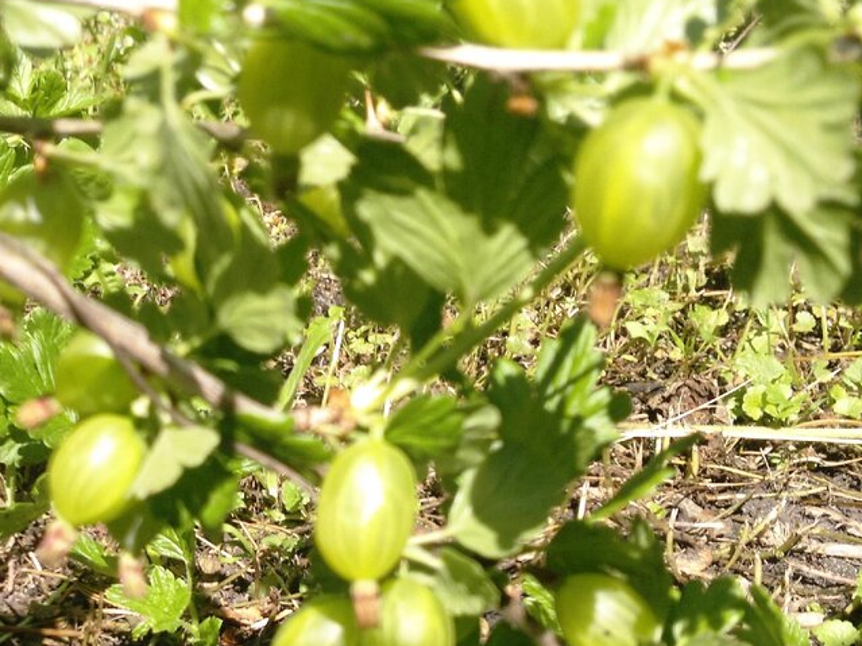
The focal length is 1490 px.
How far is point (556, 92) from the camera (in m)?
0.169
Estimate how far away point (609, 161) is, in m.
0.155
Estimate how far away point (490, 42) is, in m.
0.163
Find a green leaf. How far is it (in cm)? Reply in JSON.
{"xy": [537, 443], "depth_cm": 20.1}
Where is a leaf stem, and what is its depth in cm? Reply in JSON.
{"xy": [491, 324], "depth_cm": 18.4}
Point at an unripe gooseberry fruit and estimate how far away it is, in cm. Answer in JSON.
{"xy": [637, 182], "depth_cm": 15.3}
